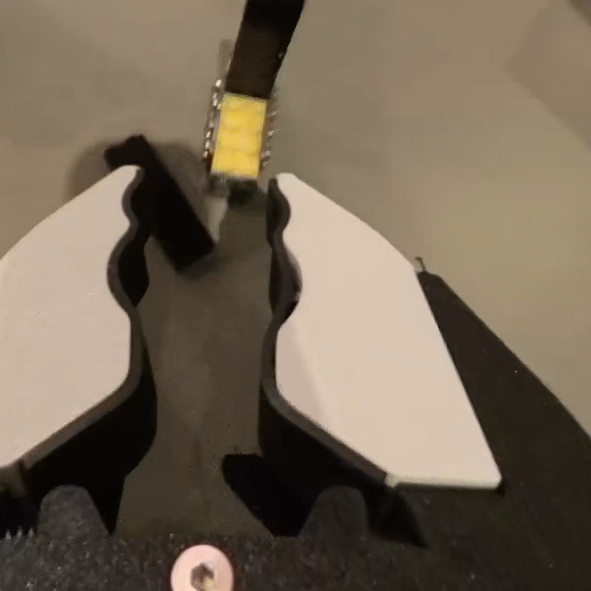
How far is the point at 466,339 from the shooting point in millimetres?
88

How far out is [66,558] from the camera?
0.05m

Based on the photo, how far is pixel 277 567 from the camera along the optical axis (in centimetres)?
5.5

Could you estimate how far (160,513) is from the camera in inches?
6.53

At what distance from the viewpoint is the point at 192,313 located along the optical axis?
0.580 ft

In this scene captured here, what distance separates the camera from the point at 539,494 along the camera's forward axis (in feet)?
0.23

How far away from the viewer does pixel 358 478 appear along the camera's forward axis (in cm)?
7.0

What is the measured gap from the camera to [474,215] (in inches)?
8.27
